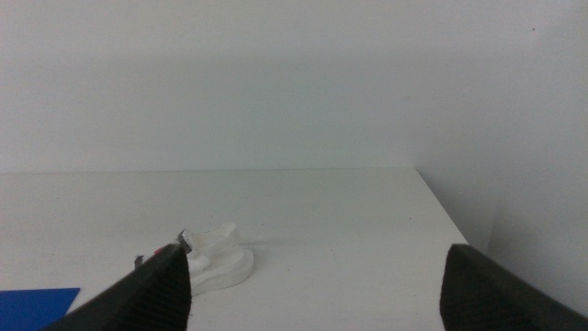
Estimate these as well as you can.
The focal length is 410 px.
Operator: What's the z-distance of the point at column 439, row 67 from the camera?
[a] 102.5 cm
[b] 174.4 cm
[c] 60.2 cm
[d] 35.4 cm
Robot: c
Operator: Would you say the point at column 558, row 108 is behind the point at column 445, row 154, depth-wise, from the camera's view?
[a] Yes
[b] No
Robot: b
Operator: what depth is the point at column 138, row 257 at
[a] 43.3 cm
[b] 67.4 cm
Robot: a
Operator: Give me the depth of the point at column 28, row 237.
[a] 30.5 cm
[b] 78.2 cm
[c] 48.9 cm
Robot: c
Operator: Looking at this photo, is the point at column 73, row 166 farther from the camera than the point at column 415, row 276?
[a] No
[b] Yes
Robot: b
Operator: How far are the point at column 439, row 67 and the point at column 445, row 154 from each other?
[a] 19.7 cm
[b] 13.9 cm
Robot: b
